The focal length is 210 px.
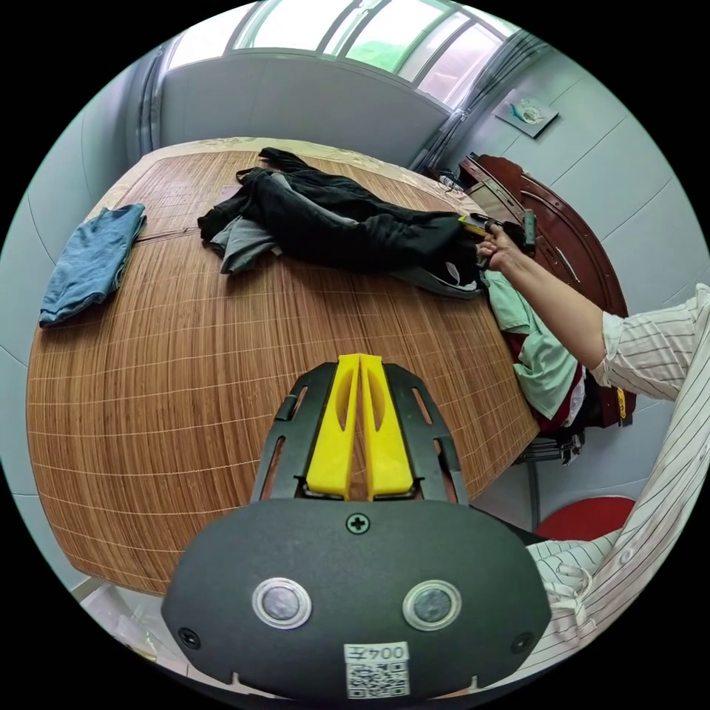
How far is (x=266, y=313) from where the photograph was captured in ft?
1.327

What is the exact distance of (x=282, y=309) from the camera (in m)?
0.421

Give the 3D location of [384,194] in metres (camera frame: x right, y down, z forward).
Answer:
(0.134, -0.800, 0.811)

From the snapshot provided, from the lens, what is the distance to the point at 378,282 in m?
0.557

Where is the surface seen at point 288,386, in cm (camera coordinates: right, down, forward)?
(-12.6, 4.8, 37.5)

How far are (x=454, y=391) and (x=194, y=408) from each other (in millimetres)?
600

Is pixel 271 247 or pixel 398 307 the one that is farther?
pixel 398 307

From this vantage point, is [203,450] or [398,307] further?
[398,307]

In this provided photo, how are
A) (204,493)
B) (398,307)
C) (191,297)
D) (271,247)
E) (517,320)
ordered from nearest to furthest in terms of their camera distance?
(204,493) < (191,297) < (271,247) < (398,307) < (517,320)

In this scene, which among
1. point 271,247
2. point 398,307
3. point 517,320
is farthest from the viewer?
point 517,320

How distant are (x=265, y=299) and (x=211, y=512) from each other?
1.392 ft

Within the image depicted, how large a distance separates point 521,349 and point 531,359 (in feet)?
0.227

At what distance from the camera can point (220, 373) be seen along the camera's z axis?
0.333m

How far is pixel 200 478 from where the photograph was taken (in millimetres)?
258

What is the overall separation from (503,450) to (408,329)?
0.491 metres

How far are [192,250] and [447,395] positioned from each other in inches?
29.51

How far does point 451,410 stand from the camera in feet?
1.653

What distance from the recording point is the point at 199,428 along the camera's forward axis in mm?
288

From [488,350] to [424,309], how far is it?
0.308 metres

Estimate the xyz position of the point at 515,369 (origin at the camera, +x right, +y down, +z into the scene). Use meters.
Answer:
(0.632, 0.034, 0.689)

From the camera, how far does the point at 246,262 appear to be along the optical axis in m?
0.390

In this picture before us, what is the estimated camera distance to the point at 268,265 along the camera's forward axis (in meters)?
0.442

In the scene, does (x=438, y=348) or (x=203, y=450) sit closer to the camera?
(x=203, y=450)
